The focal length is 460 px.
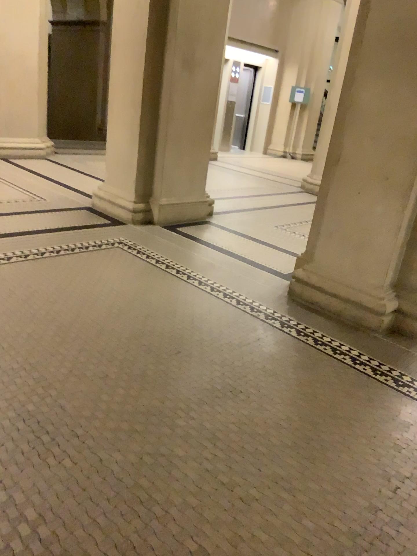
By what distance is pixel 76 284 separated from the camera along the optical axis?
10.0 feet

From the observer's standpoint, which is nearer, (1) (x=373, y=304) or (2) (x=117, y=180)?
(1) (x=373, y=304)

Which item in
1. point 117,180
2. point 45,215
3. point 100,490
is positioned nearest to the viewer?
point 100,490

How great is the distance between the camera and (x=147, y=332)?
258cm

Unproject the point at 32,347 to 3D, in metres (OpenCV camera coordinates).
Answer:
(-0.87, 0.37, 2.29)

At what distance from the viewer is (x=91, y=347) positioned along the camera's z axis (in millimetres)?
2355

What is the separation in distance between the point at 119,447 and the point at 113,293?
139cm

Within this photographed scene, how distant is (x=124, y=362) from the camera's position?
2270 millimetres

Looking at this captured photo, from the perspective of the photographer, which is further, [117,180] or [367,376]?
[117,180]

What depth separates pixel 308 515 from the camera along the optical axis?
5.10 feet

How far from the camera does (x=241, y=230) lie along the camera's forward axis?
15.4 ft

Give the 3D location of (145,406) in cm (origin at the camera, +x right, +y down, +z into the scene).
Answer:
(-27, 57, 198)

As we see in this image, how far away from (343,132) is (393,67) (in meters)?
0.47

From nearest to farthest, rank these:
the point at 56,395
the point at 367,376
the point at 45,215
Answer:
the point at 56,395 < the point at 367,376 < the point at 45,215

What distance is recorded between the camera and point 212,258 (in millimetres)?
3869

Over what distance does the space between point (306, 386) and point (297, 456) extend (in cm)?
51

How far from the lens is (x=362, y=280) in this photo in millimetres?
3064

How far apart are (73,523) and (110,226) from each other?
3.29m

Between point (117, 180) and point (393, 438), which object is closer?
point (393, 438)

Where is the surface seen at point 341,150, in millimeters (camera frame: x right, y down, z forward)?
(874, -801, 3037)

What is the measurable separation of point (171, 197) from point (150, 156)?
465mm

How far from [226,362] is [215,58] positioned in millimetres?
3400

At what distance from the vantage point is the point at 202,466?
1.70 meters
